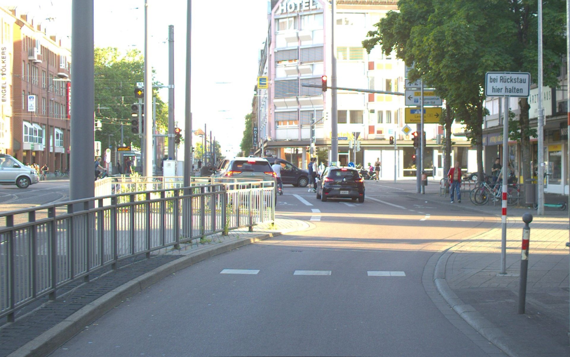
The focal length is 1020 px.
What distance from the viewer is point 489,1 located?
33.1 metres

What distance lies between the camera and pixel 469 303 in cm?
1117

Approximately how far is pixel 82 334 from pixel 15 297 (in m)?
0.66

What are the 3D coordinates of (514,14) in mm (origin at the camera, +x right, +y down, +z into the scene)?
(7653, -5260, 33563)

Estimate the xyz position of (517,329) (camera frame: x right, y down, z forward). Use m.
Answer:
(2.16, 1.41, 9.34)

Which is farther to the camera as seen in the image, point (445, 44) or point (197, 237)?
point (445, 44)

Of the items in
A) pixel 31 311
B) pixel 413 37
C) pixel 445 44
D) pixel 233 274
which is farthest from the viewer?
pixel 413 37

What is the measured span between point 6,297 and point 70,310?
4.69 feet

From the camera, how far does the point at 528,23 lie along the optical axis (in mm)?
34133

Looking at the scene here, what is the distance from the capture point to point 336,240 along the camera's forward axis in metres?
19.8

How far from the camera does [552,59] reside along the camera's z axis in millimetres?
31043

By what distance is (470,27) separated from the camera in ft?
102

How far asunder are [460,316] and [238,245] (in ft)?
23.2

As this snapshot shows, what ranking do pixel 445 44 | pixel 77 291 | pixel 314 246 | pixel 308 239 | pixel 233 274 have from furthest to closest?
pixel 445 44
pixel 308 239
pixel 314 246
pixel 233 274
pixel 77 291

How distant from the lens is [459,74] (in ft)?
107

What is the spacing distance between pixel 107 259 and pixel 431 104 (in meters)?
41.9

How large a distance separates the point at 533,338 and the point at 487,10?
2462 centimetres

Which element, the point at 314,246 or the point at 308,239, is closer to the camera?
the point at 314,246

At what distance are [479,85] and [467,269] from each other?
2355 centimetres

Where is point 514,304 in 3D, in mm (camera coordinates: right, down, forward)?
(2477, 1380, 10905)

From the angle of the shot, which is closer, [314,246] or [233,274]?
[233,274]

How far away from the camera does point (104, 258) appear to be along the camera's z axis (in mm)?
12018

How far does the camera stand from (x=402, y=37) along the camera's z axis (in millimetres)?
42467
